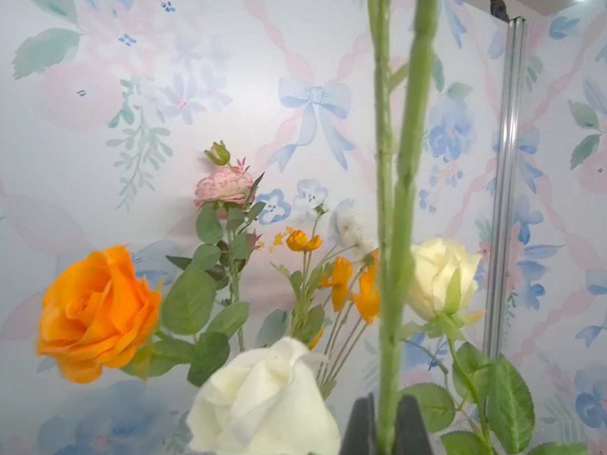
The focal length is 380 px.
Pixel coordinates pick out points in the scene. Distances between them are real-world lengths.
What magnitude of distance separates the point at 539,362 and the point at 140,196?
2.880ft

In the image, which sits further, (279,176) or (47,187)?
(279,176)

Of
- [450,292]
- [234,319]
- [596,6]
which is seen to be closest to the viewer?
[450,292]

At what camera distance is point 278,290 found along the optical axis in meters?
0.70

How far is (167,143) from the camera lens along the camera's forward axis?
610 mm

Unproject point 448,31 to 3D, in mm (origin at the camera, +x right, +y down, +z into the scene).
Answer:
(329, -418, 790)

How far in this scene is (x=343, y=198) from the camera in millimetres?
734

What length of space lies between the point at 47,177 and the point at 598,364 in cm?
99.0

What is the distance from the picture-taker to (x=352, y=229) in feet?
2.45

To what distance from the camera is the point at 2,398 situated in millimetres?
567

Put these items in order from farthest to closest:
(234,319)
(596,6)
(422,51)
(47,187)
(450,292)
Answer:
(596,6)
(47,187)
(234,319)
(450,292)
(422,51)

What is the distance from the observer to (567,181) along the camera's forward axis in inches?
29.34

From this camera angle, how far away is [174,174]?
61.8 cm

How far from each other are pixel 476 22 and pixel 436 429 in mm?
860

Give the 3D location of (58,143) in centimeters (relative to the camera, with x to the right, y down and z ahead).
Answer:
(-30.5, -10.5, 56.0)

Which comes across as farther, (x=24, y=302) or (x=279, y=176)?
(x=279, y=176)

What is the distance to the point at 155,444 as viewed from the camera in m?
0.64

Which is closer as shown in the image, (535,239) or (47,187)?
(47,187)

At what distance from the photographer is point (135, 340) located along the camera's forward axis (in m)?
0.27

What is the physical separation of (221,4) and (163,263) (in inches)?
15.15

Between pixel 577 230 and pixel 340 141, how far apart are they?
1.806ft

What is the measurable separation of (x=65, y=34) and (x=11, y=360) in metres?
0.39

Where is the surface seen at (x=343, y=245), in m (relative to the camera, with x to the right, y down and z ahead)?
(0.083, 0.032, 0.743)
